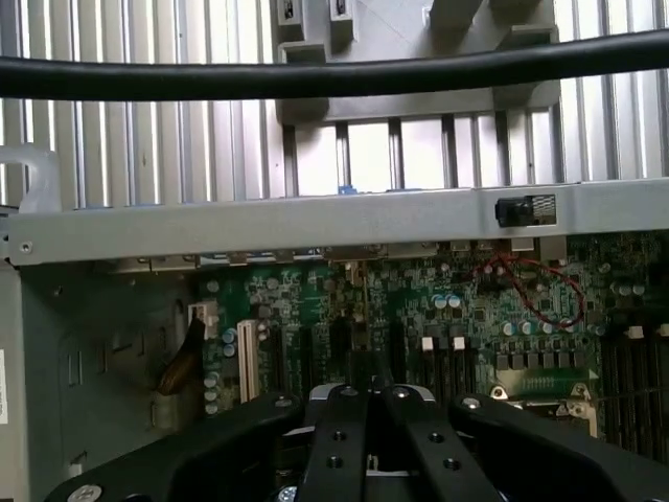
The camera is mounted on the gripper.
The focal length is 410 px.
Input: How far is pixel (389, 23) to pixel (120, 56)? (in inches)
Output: 8.0 inches
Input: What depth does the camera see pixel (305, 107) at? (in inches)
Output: 11.4 inches
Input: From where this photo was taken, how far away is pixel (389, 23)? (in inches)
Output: 11.8 inches
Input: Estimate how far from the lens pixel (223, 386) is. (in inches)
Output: 11.2 inches
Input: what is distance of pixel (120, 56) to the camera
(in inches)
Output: 12.2 inches
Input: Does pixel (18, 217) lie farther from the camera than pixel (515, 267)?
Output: Nope
